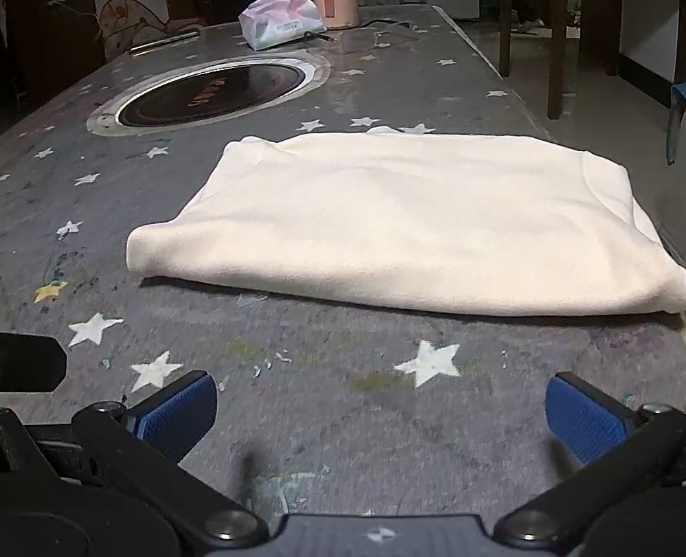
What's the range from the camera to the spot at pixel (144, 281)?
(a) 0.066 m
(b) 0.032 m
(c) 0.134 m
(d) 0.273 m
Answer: (d) 0.273 m
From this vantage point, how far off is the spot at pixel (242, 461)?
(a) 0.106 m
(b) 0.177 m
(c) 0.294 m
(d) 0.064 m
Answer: (b) 0.177 m
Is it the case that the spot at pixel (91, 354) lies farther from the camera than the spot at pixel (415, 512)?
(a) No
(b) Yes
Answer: (b) Yes
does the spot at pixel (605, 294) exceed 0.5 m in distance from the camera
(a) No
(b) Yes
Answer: (a) No
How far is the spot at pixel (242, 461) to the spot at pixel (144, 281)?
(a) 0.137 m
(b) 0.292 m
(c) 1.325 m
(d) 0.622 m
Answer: (a) 0.137 m
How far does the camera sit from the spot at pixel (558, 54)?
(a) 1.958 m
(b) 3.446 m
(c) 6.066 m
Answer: (a) 1.958 m
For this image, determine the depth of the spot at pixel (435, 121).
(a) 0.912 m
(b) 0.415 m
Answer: (b) 0.415 m
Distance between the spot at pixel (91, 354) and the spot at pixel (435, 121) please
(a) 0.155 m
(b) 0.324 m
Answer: (b) 0.324 m
